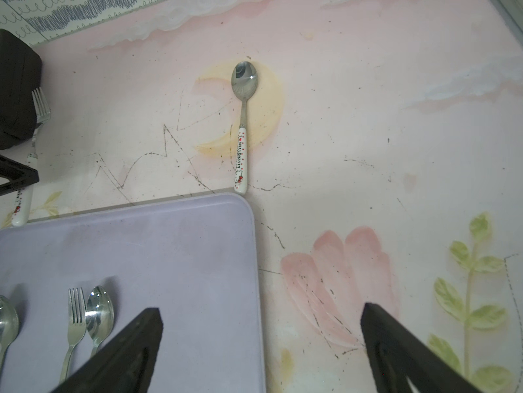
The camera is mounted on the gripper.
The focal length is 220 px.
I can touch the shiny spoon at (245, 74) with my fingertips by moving 2.0 cm to the left, 8.8 cm up and 25.9 cm forward.
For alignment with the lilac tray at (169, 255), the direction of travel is left.
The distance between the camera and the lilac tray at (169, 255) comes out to 25.2 cm.
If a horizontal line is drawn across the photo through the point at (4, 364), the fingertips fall above it.
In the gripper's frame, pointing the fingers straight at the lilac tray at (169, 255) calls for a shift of 10.5 cm to the left and 8.6 cm down.
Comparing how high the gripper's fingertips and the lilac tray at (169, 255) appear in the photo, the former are lower.
